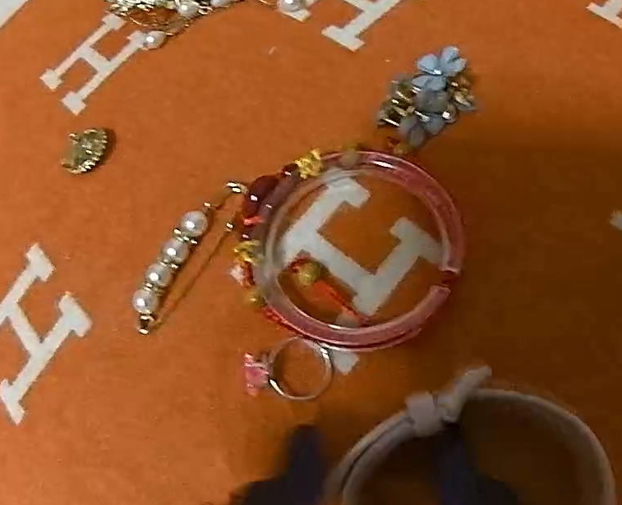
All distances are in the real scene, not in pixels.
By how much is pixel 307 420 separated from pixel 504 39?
0.491 feet

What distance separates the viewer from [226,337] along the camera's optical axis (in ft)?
0.46

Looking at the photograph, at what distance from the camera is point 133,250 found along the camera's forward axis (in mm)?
158

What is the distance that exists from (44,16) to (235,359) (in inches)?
8.82

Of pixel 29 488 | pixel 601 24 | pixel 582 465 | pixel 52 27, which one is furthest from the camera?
pixel 52 27

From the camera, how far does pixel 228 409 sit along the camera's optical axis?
13.3 cm

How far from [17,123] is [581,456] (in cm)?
24.8

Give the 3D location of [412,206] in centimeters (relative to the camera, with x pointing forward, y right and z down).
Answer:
(14.7, 3.0, -1.4)

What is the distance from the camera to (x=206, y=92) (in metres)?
0.18

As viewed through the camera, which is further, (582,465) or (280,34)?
(280,34)

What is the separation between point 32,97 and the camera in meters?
0.20

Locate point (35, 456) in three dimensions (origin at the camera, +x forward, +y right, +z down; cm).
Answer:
(13.7, -9.2, 6.2)

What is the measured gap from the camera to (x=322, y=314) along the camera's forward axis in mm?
138

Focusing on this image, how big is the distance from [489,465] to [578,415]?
0.03m

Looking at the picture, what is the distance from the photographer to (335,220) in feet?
0.49

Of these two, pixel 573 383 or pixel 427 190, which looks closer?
pixel 573 383

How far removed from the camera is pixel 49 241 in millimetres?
166

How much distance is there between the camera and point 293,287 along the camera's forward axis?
0.468 feet

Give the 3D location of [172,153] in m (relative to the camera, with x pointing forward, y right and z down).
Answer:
(0.170, -0.049, -0.035)

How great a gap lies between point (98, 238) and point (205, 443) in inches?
3.11

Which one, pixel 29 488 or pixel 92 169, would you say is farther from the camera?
pixel 92 169

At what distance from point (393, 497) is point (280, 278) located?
68mm

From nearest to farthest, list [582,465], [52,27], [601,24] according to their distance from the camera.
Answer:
1. [582,465]
2. [601,24]
3. [52,27]
